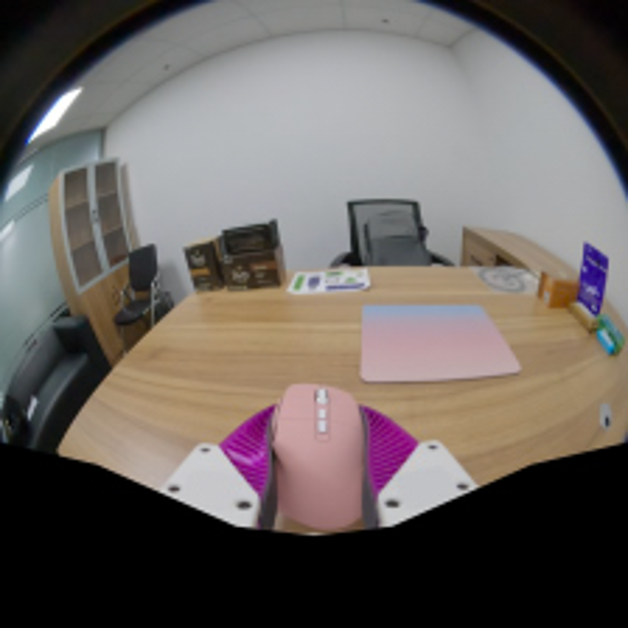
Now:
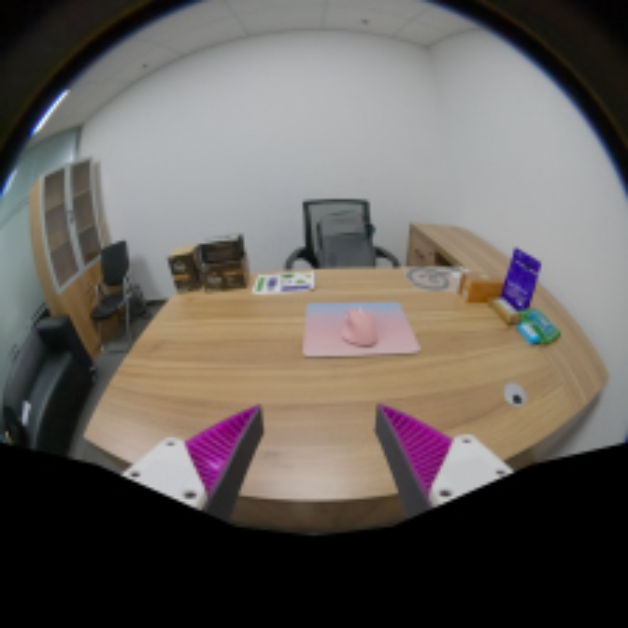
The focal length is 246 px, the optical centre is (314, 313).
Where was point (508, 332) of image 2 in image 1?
[591, 341]
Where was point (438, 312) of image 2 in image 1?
[526, 319]
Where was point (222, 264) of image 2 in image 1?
[250, 256]
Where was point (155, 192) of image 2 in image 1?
[186, 194]
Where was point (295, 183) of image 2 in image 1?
[337, 184]
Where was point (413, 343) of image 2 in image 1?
[511, 359]
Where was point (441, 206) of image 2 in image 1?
[491, 210]
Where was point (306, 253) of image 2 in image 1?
[352, 259]
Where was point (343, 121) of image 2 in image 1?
[384, 119]
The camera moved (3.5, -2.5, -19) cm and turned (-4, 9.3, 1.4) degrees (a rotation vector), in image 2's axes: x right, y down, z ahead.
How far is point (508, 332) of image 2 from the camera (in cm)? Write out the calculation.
Match in image 1: (591, 341)
Lens distortion: too large to triangulate
Depth ≈ 52.7 cm
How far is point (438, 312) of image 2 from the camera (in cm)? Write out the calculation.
Match in image 1: (526, 319)
Lens distortion: too large to triangulate
Depth ≈ 62.5 cm
